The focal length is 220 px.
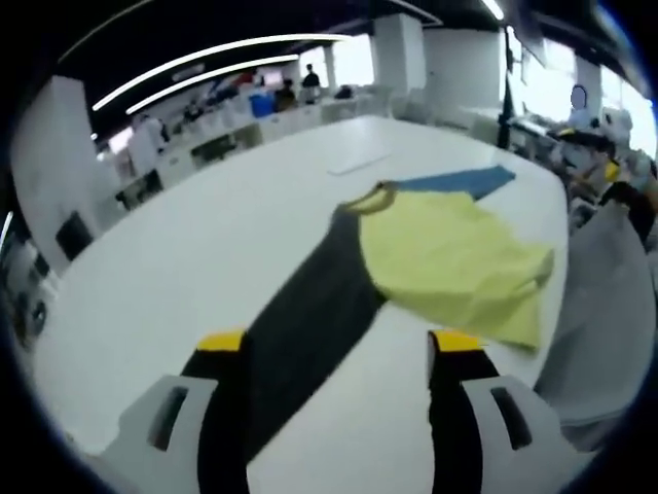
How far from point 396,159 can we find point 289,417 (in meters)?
0.664

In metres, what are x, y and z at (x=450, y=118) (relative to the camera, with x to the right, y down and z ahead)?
(2.482, -2.681, 3.787)

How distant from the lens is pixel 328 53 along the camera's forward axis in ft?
13.802

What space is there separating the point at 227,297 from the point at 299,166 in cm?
47.0

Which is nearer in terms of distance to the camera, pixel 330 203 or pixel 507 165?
pixel 330 203

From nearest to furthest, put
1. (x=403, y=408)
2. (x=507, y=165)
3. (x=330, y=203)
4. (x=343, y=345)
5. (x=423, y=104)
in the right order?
1. (x=403, y=408)
2. (x=343, y=345)
3. (x=330, y=203)
4. (x=507, y=165)
5. (x=423, y=104)

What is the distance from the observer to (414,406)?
0.161 meters

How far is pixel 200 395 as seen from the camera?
4.8cm

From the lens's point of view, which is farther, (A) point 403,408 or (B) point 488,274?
(B) point 488,274

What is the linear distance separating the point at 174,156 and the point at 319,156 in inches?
72.70

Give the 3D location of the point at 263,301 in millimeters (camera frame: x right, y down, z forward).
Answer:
(-100, 81, 279)

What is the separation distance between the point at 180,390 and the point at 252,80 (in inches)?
255.10

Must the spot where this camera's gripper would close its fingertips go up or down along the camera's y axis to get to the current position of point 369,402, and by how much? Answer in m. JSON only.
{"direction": "down", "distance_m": 0.109}

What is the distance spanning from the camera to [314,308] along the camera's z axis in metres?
0.261

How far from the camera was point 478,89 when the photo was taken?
291.4 centimetres

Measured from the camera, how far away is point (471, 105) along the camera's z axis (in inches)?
128.15

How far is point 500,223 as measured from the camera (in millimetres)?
330

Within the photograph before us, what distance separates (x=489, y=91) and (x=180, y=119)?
742.0cm

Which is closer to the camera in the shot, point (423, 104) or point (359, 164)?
point (359, 164)

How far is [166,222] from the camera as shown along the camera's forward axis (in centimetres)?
48.9

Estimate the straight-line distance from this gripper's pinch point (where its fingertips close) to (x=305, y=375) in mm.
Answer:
120

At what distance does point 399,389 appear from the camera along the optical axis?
0.178 m

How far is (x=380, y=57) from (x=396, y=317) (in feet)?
16.084

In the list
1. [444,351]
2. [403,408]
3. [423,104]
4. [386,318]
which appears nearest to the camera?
[444,351]

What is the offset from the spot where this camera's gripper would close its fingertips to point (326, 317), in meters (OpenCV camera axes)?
(-0.011, 0.040, 0.125)

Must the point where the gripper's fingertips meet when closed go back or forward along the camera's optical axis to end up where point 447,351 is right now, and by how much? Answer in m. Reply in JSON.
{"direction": "back", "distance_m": 0.042}

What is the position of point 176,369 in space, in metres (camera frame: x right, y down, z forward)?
(-0.214, 0.171, 0.193)
